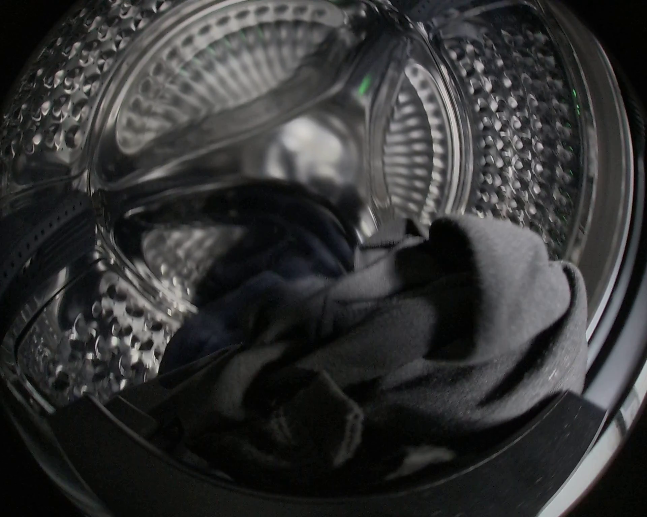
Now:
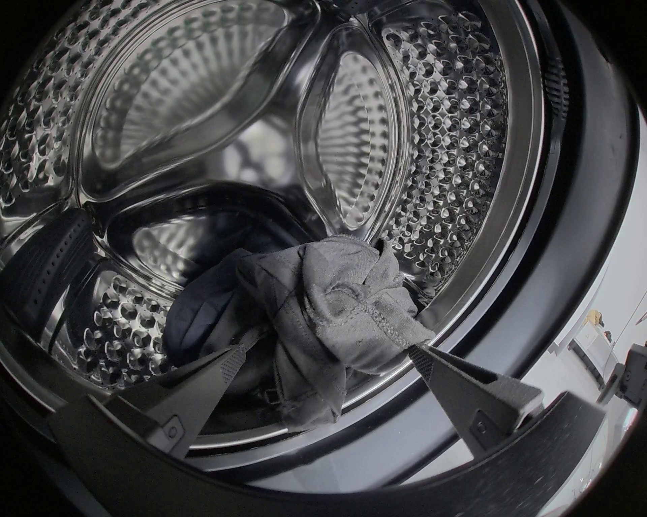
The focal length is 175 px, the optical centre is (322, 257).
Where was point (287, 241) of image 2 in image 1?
[331, 267]
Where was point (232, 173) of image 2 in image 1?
[274, 170]
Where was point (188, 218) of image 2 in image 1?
[212, 223]
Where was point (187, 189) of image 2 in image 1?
[216, 185]
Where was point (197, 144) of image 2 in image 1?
[234, 130]
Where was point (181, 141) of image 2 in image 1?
[216, 125]
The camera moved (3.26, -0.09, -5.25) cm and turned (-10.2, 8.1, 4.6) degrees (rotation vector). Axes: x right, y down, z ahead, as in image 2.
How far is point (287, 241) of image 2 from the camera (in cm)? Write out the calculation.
Match in image 1: (331, 267)
Lens distortion: small
Without the rotation = (331, 267) rotated by (10.2, -8.1, -4.6) degrees = (306, 236)
Disparity in x = 306 - 287 = 19 px
Pixels from centre = 306 - 322 = -16 px
Depth = (focal length × move right - pixels from centre × move ahead) / disparity = (175 × 3.26 - (-16) × (-5.25)) / 19 = (570.5 - 84) / 19 = 486.5 / 19 = 25.6 cm
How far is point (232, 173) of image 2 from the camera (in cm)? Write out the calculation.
Match in image 1: (274, 170)
Lens distortion: too large to triangulate
Depth by eye ≈ 17.5 cm
